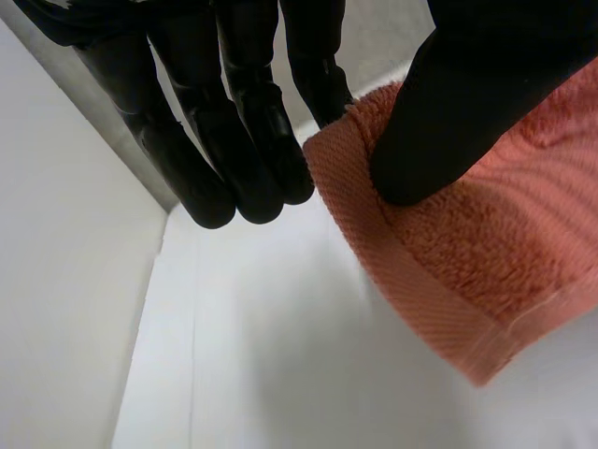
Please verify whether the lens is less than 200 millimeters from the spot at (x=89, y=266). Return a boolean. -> False
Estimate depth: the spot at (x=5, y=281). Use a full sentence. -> The spot at (x=5, y=281) sits 289 millimeters from the camera.
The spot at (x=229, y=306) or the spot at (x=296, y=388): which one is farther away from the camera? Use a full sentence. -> Between the spot at (x=229, y=306) and the spot at (x=296, y=388), the object deeper in the scene is the spot at (x=229, y=306).
